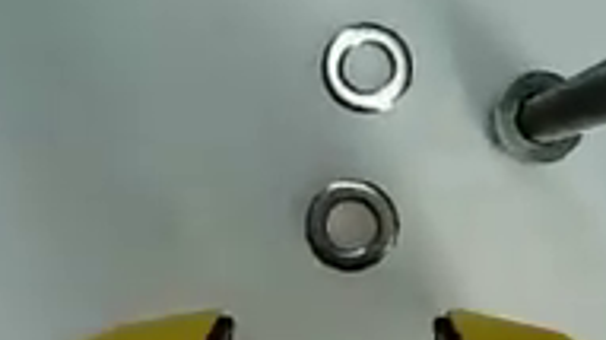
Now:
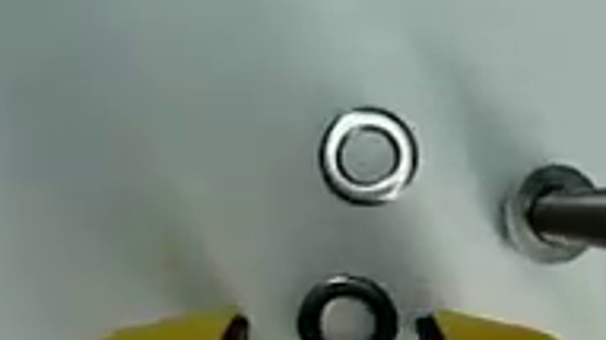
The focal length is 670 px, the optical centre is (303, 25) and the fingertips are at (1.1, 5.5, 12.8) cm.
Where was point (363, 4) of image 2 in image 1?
out of view
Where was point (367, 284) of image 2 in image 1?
[369, 188]
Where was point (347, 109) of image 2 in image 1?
[346, 25]
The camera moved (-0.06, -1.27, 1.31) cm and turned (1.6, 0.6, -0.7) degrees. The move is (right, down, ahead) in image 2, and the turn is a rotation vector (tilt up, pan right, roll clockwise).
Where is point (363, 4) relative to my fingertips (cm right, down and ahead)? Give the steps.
Match in image 1: out of view, so can't triangulate
Estimated depth ≈ 14.1 cm
Right of the camera = (x - centre x) * depth / focal length = (363 - 303) * 14.1 / 670 = 1.3 cm
Down from the camera = (y - centre y) * depth / focal length = (4 - 25) * 14.1 / 670 = -0.4 cm
From the fingertips = (right, down, depth) - fingertips = (1.3, -0.4, 14.1) - (1.1, 5.5, 12.8) = (0.2, -5.9, 1.3) cm
Would closing now pinch that exact spot? no
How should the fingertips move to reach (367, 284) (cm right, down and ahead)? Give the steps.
Match in image 1: (369, 188)
Lens distortion: too large to triangulate
Estimated depth ≈ 12.6 cm
Right of the camera ≈ 1.3 cm
Down from the camera ≈ 5.2 cm
From the fingertips = (right, down, depth) - fingertips = (1.3, 5.2, 12.6) - (1.1, 5.5, 12.8) = (0.2, -0.3, -0.2) cm
Would closing now pinch that exact spot? yes
